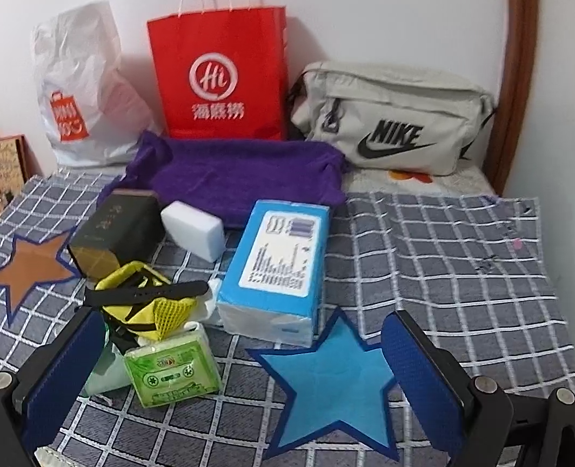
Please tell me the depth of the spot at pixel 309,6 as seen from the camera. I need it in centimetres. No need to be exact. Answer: Estimated at 53 cm.
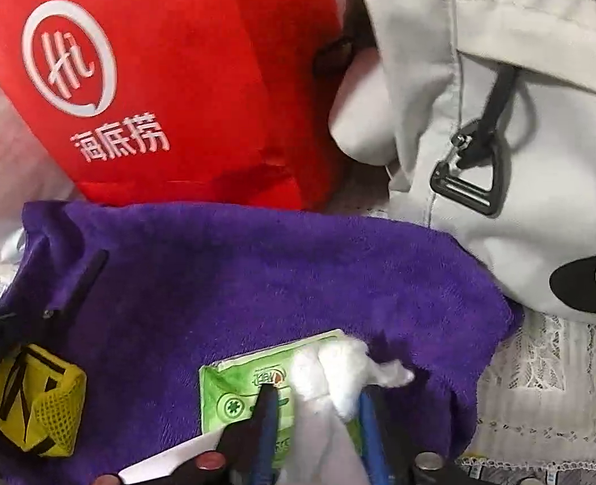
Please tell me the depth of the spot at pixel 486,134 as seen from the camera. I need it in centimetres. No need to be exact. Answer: Estimated at 12 cm.
